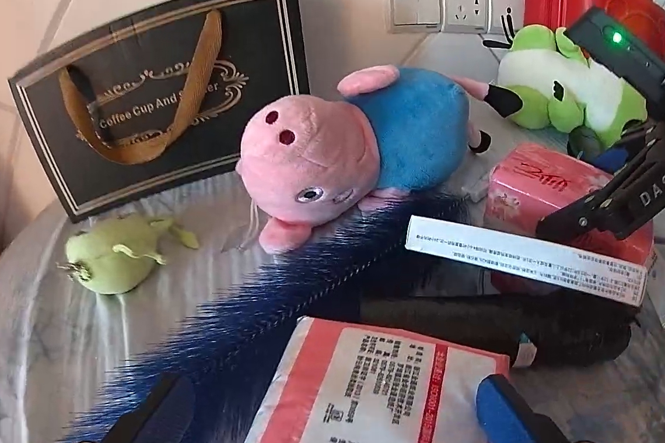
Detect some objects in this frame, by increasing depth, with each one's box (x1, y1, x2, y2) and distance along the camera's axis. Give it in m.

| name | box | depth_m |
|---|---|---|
| small white box | [405, 216, 647, 307] | 0.142 |
| pink pig plush toy | [236, 65, 520, 254] | 0.183 |
| pink box | [485, 143, 653, 266] | 0.192 |
| green plush toy | [58, 213, 199, 294] | 0.195 |
| green plush toy | [496, 25, 647, 148] | 0.285 |

